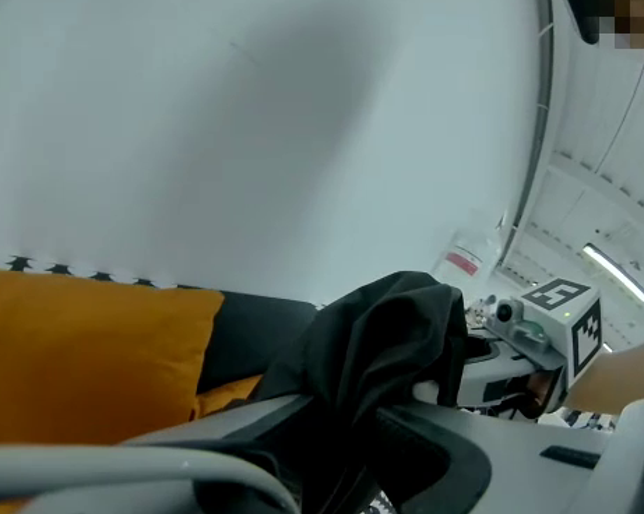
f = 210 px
Query: Not the pixel distance, the real one: how far is the surface at column 199, row 306 from the surface at column 315, row 208? I need it in centimetres.
Result: 31.4 cm
Query: Not the pixel distance, the real one: how far is the surface at column 330, row 126 from the surface at column 144, row 266? I need it in centimetres.
Result: 41.4 cm
Query: Not the pixel distance, the real one: how far is the surface at column 231, row 214 from the surface at column 201, row 171? I need it in centimetres.
Result: 9.0 cm
Query: Identify the one closer to the camera: the surface at column 199, row 306 or the surface at column 231, row 214.
Result: the surface at column 199, row 306
Query: Give me the depth of the surface at column 315, row 208. I need it in centimetres.
Result: 46.9 cm
Query: If I'm looking through this camera, how far away is the surface at column 201, row 171? I need it in centimetres.
Result: 29.7 cm
Query: Estimate depth: the surface at column 330, row 126. I need it in centimetres.
Result: 38.7 cm
Query: Of the two, the surface at column 506, row 229 and the surface at column 144, row 266, which one is farther back?
Result: the surface at column 506, row 229
